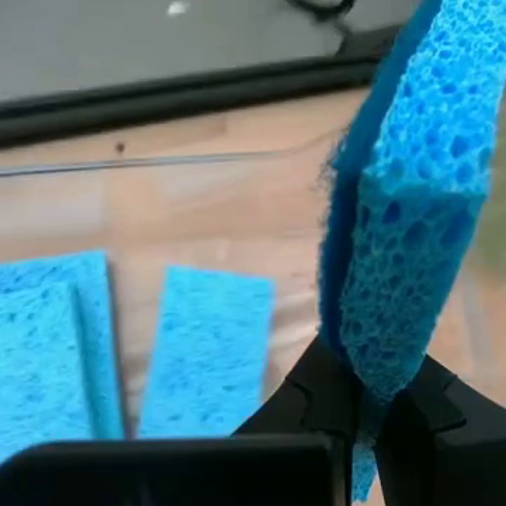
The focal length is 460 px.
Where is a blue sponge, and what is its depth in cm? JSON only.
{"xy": [208, 360], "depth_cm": 24.1}
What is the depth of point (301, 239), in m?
0.29
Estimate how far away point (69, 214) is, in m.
0.27
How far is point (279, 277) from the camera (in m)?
0.28
